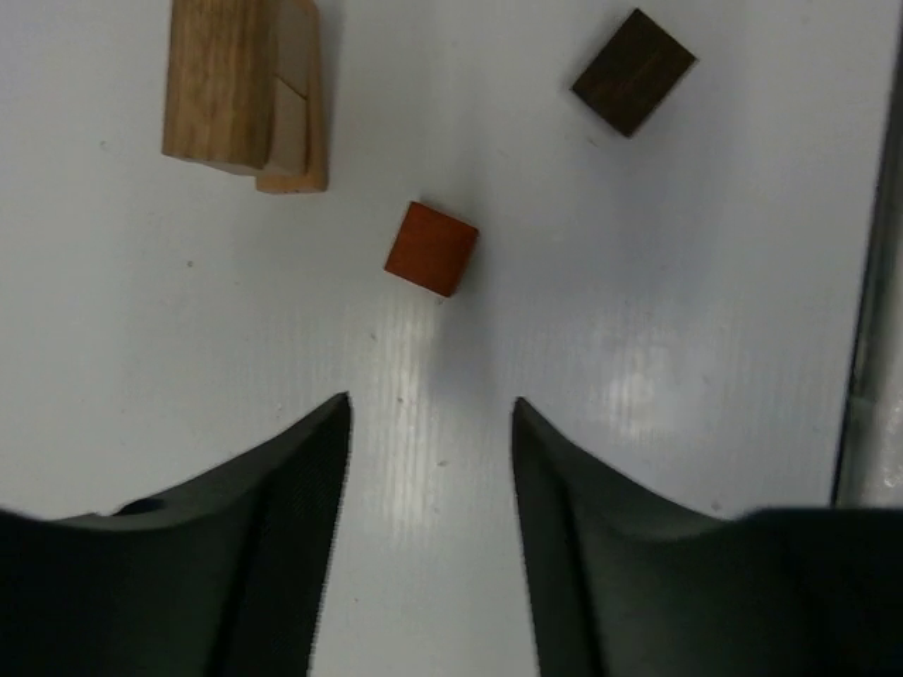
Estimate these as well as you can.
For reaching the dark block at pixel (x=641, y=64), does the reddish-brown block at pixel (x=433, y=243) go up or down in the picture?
up
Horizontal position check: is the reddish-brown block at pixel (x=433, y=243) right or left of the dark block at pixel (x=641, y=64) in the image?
left
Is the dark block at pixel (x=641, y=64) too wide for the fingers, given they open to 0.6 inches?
yes
